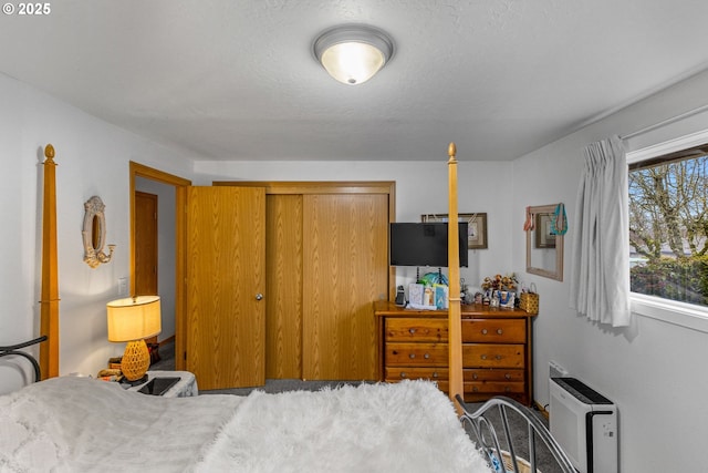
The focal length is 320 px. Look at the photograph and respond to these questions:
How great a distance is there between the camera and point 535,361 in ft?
9.73

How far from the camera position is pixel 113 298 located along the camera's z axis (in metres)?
2.31

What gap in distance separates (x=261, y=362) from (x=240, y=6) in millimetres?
2981

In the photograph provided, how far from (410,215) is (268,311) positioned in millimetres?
1868

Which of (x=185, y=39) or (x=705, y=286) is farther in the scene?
(x=705, y=286)

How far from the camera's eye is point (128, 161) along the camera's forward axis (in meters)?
2.46

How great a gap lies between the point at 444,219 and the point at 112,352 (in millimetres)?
3097

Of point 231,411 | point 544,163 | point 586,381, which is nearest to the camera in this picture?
point 231,411

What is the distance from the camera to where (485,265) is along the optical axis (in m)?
3.45

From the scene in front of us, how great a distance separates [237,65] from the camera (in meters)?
1.48

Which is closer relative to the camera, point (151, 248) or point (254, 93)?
point (254, 93)

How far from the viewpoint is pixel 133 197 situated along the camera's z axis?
2.52 m

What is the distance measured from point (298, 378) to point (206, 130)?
2605 mm

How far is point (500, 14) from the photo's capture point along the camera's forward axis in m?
1.13

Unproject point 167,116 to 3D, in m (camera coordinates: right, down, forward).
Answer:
(-1.24, -0.79, 2.13)

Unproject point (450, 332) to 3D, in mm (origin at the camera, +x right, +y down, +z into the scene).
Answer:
(497, 494, 1649)

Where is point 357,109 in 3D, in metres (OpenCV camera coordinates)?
(0.02, -0.79, 2.00)

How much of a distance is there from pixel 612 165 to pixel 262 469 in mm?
2435

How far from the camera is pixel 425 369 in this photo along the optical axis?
2.94 meters

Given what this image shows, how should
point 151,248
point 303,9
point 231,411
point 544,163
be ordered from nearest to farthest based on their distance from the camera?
point 303,9, point 231,411, point 544,163, point 151,248

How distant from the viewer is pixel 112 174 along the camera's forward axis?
7.50ft

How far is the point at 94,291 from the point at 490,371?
3180 millimetres

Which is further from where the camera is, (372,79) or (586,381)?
(586,381)
